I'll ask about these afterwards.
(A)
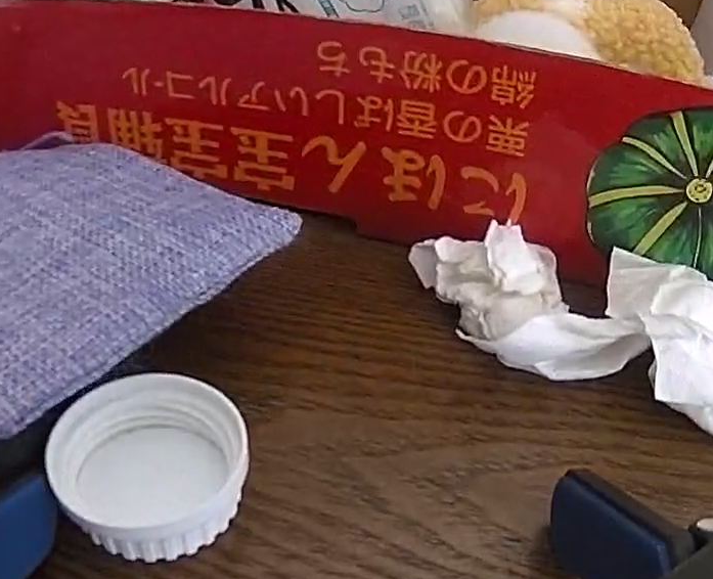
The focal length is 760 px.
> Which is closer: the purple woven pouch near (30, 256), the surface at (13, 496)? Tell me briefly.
the surface at (13, 496)
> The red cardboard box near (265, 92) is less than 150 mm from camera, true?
no
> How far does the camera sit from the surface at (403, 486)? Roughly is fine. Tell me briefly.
Close to 163 mm.
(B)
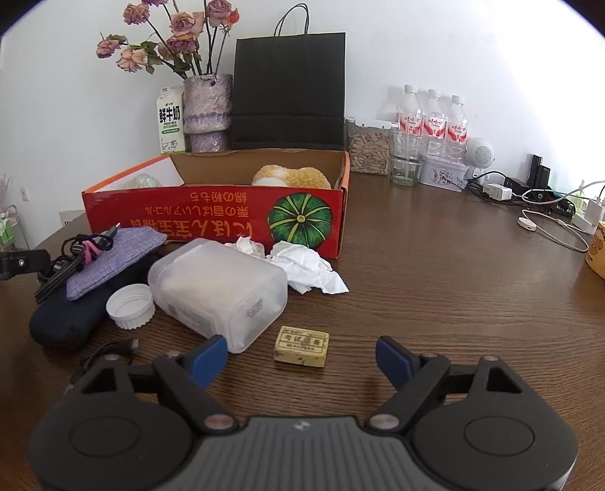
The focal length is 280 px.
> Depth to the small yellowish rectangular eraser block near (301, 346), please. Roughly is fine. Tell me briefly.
About 166 mm from the camera.
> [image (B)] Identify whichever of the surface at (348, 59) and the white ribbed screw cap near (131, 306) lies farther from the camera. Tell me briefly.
The surface at (348, 59) is deeper.
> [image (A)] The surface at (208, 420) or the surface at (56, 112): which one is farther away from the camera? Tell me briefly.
The surface at (56, 112) is further away.
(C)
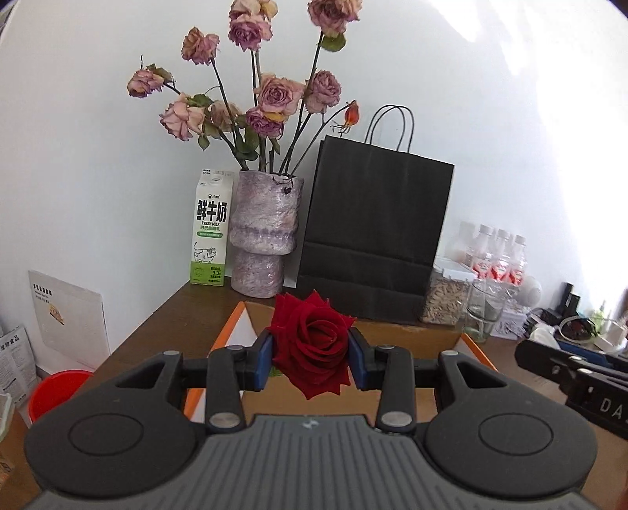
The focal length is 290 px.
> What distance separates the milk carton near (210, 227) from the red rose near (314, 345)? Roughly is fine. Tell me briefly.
~472 mm
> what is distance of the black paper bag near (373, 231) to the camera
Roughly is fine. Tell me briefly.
531 mm, roughly.
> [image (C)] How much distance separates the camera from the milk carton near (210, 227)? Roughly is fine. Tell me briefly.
Roughly 548 mm from the viewpoint.
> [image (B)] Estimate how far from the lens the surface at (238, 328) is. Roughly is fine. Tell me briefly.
Looks like 164 mm.
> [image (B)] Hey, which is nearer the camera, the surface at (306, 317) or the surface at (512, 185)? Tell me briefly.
The surface at (306, 317).
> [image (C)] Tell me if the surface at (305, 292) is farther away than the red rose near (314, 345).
yes
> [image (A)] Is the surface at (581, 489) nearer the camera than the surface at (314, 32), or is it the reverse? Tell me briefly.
The closer one is the surface at (581, 489).
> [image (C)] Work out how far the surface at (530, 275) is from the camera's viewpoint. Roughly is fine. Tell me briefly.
Around 652 mm.
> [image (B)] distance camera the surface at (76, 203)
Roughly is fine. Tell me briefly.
The depth is 884 mm.
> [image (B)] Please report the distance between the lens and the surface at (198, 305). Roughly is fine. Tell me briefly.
About 165 mm.
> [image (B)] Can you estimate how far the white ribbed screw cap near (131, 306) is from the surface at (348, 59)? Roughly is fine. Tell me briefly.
approx 696 mm
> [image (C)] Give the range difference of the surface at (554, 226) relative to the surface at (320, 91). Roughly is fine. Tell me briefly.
My estimate is 216 mm.
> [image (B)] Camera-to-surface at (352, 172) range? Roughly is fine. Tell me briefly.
Around 593 mm.
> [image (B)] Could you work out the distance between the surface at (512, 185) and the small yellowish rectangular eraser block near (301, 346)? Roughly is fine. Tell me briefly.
approx 742 mm
